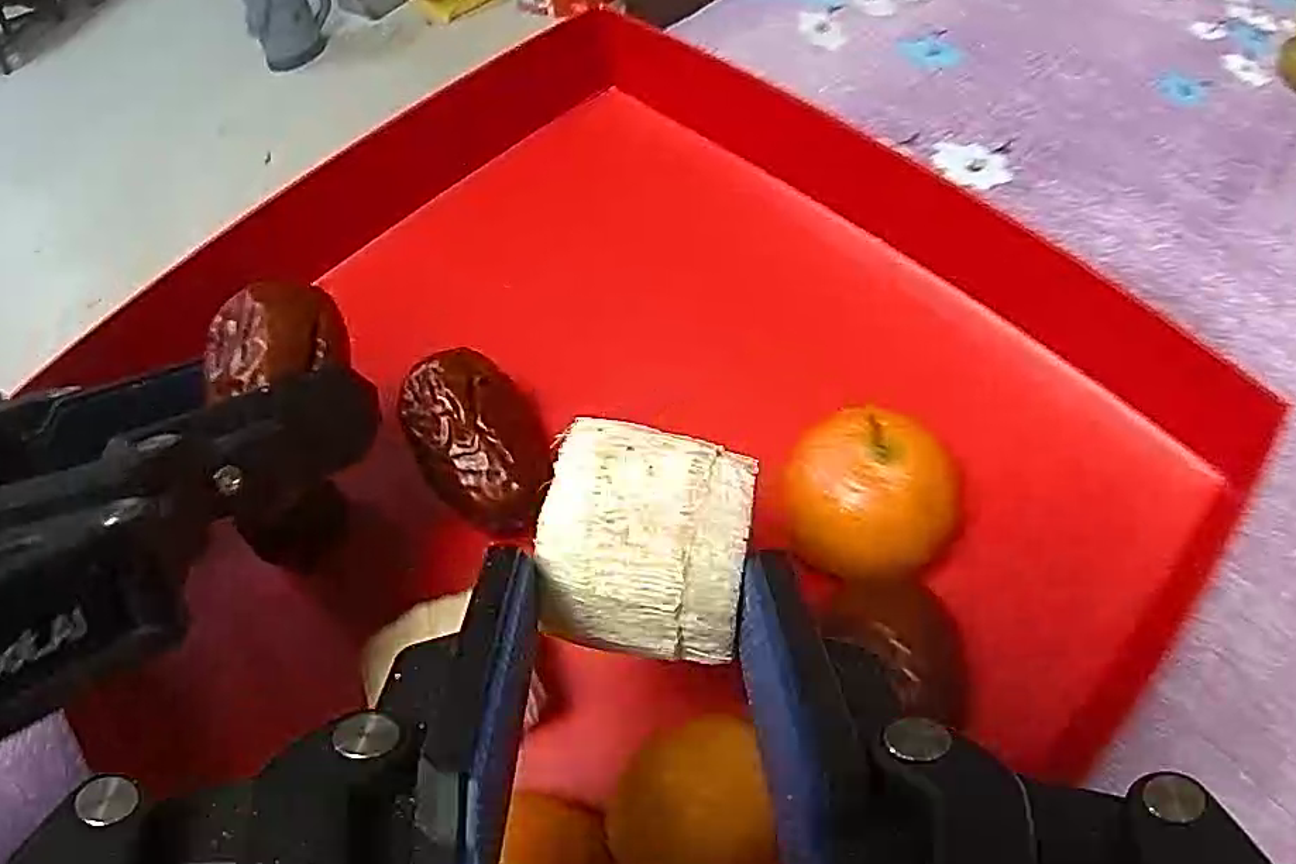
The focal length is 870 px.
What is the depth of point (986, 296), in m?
0.211
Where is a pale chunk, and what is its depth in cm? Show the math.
Pixel: (648, 536)
Edges: (626, 654), (654, 429)
Size in the image = sqrt((654 - 626)**2 + (654 - 429)**2) = 227 px
Actual size ~ 3.4 cm
Distance from the camera = focal length * actual size / size in the image = 870 * 3.4 / 227 = 13.0 cm
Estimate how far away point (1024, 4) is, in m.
0.326
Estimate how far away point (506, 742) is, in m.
0.088
